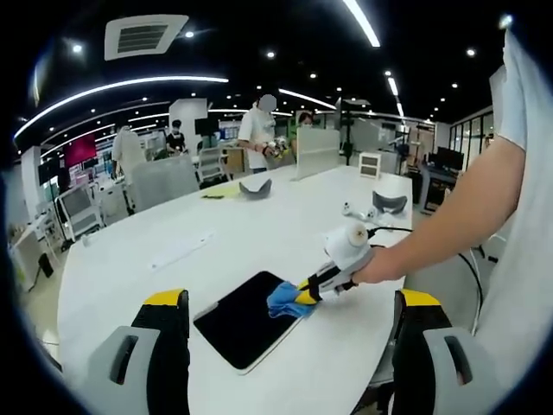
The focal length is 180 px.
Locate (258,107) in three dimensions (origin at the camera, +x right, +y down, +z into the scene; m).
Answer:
(-0.275, -0.997, 1.539)

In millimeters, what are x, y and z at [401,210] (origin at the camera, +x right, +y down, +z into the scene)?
(551, -7, 767)

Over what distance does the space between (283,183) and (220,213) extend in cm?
54.0

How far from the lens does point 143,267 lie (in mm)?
424

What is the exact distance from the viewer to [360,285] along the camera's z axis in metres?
0.400

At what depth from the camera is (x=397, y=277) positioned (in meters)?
0.265

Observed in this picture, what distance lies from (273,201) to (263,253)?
434 millimetres

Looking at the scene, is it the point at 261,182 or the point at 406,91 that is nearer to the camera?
the point at 261,182

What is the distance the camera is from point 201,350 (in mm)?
239

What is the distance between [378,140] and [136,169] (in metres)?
6.000

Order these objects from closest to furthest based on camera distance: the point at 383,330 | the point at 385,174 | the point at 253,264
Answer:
1. the point at 383,330
2. the point at 253,264
3. the point at 385,174

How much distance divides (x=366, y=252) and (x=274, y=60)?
4609 millimetres

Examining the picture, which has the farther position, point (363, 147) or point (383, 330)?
point (363, 147)

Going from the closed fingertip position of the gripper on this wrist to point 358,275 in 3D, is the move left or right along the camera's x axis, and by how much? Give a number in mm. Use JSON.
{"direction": "right", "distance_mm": 124}

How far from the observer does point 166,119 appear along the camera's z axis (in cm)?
502.9

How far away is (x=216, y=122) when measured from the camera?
3675 millimetres

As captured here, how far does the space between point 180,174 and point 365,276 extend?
1.198 m

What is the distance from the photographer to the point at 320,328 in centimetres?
30.3

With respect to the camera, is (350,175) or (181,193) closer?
(181,193)

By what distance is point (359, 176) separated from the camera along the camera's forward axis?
4.760 ft

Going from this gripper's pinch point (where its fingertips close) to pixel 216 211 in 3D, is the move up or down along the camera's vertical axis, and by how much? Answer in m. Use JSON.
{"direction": "up", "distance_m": 0.053}

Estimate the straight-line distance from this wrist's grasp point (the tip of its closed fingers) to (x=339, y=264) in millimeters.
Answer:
189

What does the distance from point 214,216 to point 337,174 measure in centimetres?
110.6

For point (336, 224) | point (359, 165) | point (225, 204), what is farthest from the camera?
point (359, 165)

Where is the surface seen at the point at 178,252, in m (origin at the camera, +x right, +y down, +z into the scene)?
(-0.355, 0.133, 0.511)

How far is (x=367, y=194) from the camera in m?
1.018

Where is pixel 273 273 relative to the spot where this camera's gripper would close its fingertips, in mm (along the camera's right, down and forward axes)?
(-34, 107, 328)
